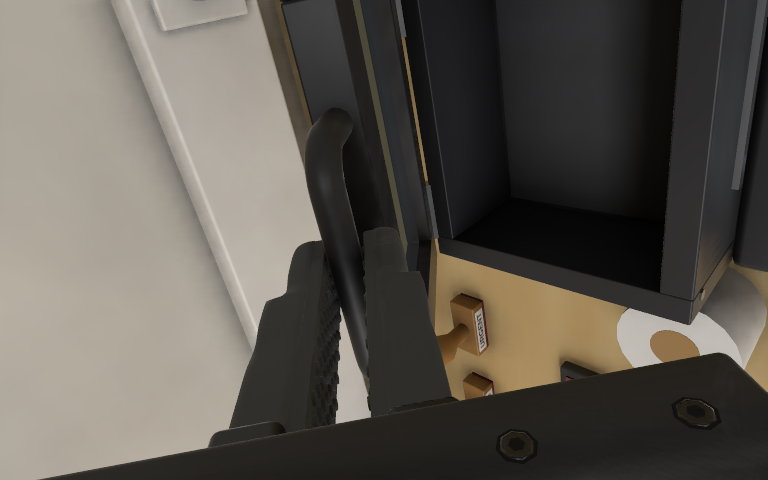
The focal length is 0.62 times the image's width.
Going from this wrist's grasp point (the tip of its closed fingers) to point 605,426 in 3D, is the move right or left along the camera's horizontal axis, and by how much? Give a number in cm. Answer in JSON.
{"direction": "right", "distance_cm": 3.6}

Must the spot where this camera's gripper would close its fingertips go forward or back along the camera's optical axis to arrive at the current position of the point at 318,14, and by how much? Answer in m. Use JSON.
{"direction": "back", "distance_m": 0.019}

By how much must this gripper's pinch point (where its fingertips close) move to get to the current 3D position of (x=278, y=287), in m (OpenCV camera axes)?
(-0.109, 0.047, 0.398)

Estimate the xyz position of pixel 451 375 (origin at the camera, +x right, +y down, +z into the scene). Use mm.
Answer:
(83, 166, 596)

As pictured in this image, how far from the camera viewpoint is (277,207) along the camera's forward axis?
1.730 feet

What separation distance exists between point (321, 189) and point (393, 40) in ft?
0.546

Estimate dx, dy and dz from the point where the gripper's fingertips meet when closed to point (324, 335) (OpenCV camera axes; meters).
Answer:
(-0.004, 0.015, -0.041)

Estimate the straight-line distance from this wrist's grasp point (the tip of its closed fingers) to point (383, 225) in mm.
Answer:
18

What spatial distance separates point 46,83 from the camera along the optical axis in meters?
0.398

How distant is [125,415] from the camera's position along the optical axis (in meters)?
0.499

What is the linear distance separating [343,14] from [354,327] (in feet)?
0.295

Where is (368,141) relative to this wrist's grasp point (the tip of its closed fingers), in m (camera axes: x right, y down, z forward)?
(0.005, -0.037, -0.002)

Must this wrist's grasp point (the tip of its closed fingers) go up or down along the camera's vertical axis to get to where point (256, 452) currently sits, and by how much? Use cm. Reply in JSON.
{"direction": "down", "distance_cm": 2.1}

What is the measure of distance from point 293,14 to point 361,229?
0.068m

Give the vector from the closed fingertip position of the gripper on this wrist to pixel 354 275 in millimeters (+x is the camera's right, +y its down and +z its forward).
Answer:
(2, 3, -16)

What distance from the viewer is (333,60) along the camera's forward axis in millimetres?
138

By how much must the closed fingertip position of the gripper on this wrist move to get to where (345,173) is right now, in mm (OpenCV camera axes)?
(-2, -28, 2)

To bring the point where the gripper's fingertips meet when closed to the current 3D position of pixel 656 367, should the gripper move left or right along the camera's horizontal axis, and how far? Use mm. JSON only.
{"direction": "right", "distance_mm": 45}

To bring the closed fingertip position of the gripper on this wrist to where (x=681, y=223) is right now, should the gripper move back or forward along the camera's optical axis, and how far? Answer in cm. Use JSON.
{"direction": "forward", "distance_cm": 6.7}

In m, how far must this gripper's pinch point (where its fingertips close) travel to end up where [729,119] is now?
0.178
